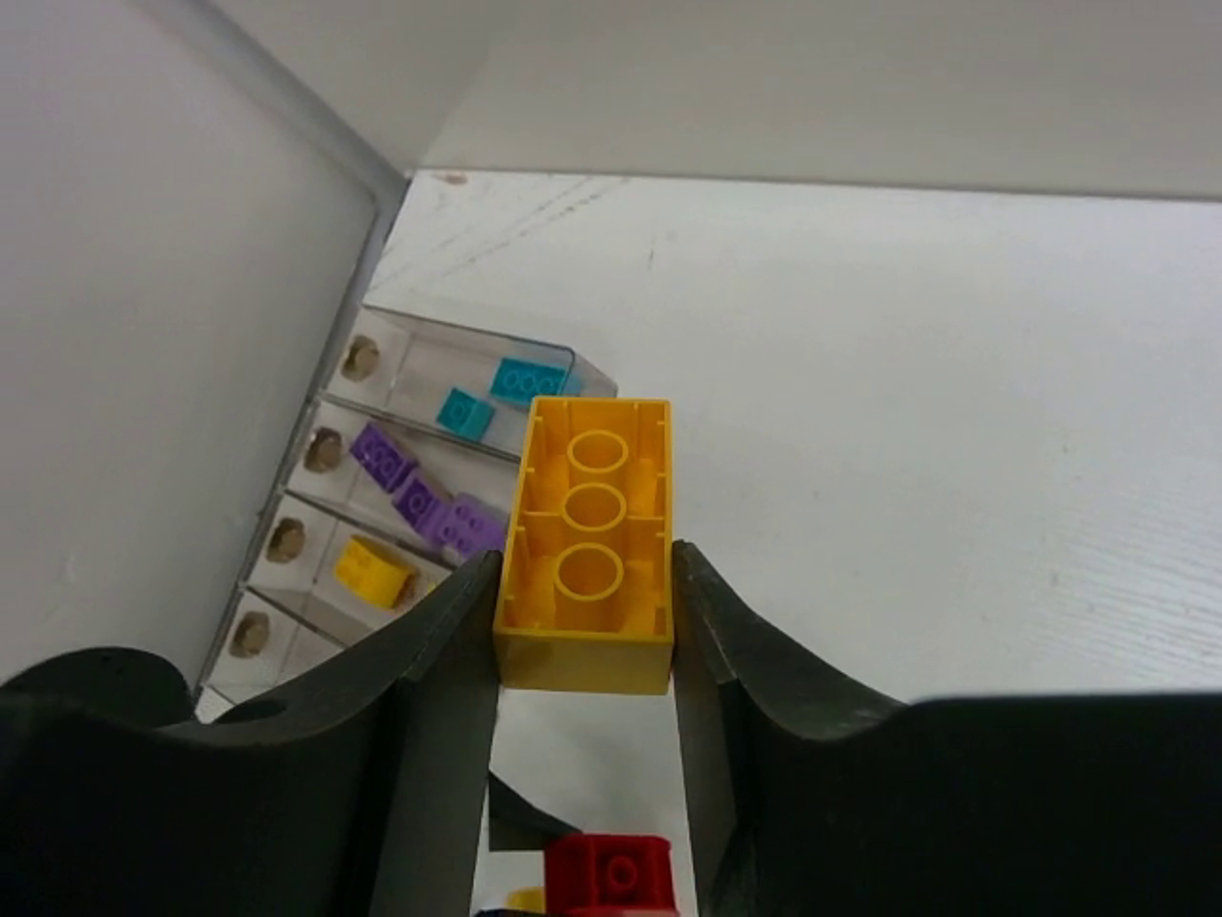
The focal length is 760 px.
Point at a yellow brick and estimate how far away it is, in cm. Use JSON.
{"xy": [583, 621], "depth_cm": 13.7}
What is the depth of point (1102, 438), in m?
0.376
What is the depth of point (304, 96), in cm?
69.1
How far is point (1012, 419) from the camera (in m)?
0.400
